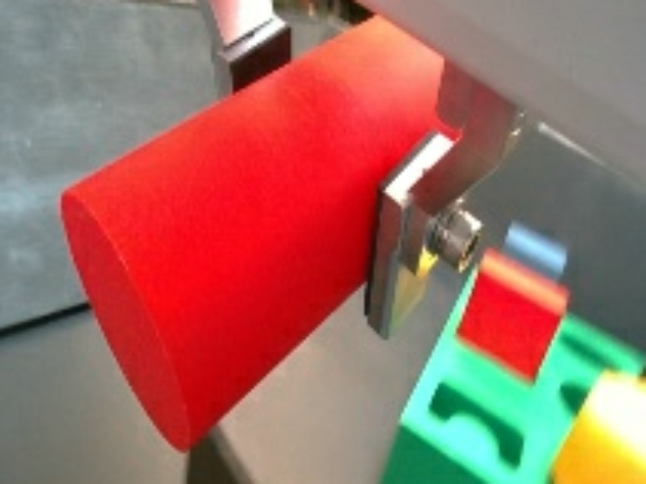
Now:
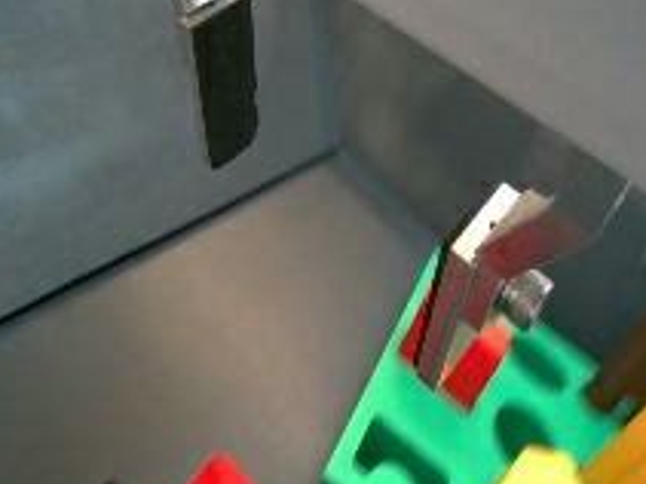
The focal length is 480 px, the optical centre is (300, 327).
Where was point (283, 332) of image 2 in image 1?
[335, 339]
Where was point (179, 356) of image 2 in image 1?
hidden
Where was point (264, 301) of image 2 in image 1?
hidden
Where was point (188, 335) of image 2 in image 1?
hidden
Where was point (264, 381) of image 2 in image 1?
[322, 375]
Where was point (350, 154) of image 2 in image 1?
hidden
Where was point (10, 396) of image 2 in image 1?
[78, 371]
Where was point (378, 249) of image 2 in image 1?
hidden
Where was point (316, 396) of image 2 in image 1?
[374, 390]
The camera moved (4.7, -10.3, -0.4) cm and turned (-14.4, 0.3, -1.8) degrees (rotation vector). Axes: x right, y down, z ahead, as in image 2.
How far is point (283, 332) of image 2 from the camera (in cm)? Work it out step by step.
In image 1: (335, 339)
Lens distortion: small
With the camera's turn undone = (335, 339) rotated by (14.4, -0.3, 1.8) degrees = (335, 218)
Disparity in y = 218 - 332 = -114 px
Pixels from centre = 218 - 327 = -109 px
Depth = (focal length * move down - pixels from centre * move ahead) / disparity = (480 * (-10.3) - (-109) * (-0.4)) / (-114) = (-4944 - 43.6) / (-114) = -4987.6 / (-114) = 43.8 cm
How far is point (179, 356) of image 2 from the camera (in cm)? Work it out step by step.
In image 1: hidden, so can't triangulate
Depth: about 38.7 cm
